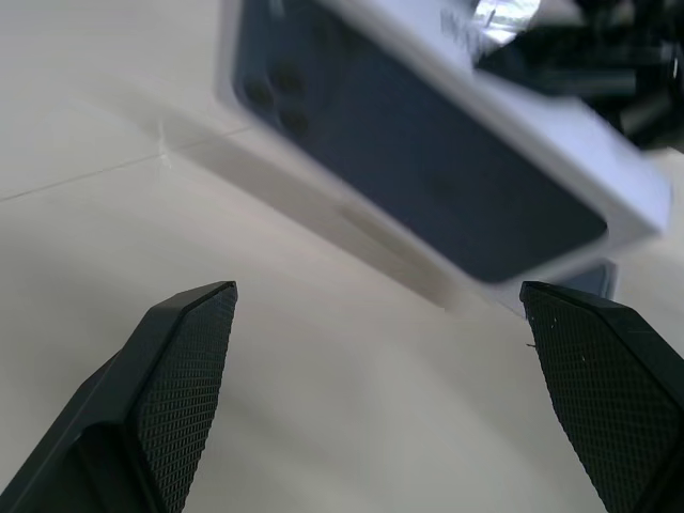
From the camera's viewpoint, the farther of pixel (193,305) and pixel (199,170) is pixel (199,170).
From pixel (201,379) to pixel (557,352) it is 73 mm.
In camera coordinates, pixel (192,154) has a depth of 280 mm.
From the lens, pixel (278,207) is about 269 mm away.
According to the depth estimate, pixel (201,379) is 79 mm from the camera.
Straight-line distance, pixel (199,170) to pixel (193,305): 214 mm.
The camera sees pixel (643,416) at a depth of 63 mm.
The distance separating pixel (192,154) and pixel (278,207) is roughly 71 mm.
